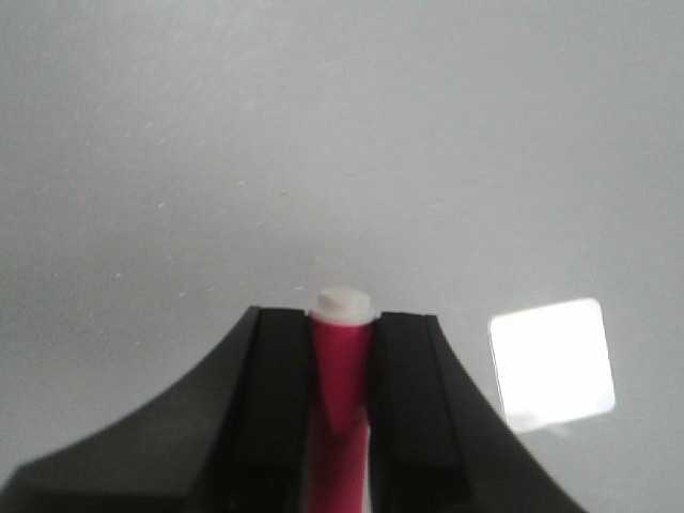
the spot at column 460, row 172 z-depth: 6.4 inches
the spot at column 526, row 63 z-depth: 6.4 inches
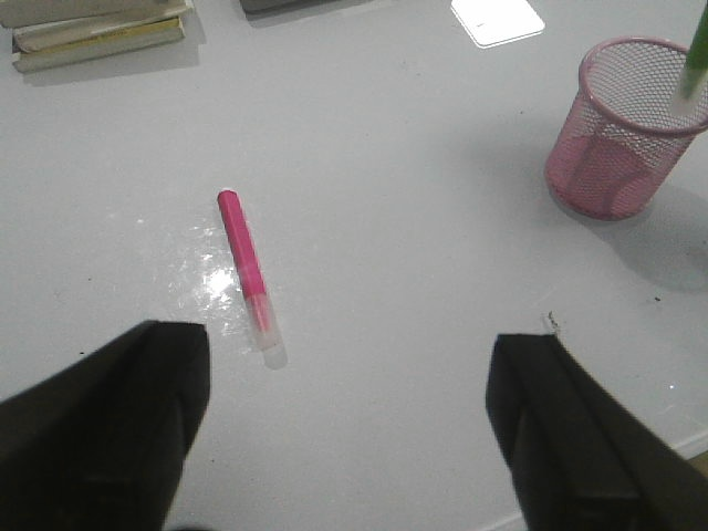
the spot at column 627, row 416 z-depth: 3.3 inches
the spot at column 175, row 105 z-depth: 18.9 inches
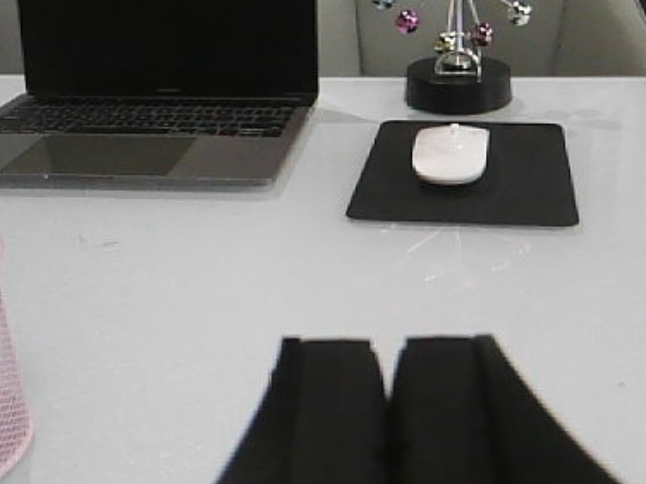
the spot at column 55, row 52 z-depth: 33.4 inches
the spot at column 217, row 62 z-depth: 32.5 inches
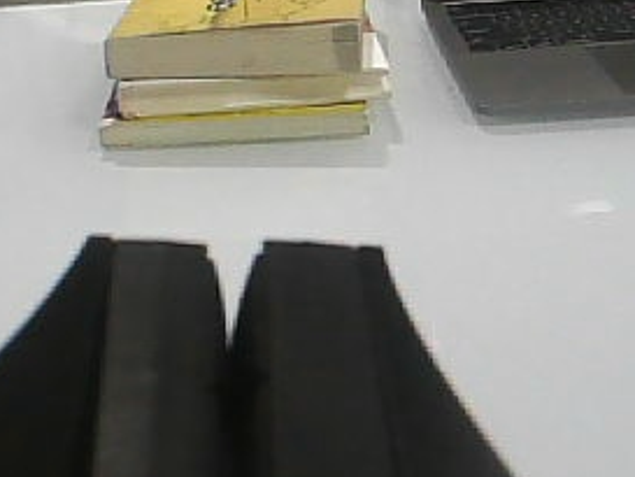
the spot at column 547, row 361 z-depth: 18.0 inches
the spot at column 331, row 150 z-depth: 24.9 inches
